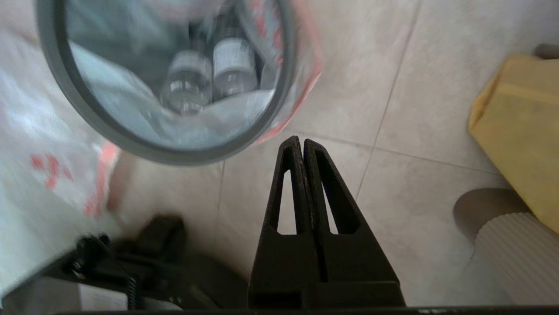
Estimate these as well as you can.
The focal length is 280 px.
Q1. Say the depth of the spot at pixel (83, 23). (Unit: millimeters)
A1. About 307 mm.

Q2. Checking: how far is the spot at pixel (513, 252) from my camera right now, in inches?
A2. Depth: 17.8 in.

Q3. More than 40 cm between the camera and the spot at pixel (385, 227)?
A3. Yep.

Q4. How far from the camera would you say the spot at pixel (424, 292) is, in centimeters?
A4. I'd say 69.8 cm.

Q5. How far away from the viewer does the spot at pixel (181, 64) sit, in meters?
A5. Roughly 0.373 m.

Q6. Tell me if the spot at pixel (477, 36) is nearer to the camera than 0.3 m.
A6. Nope.

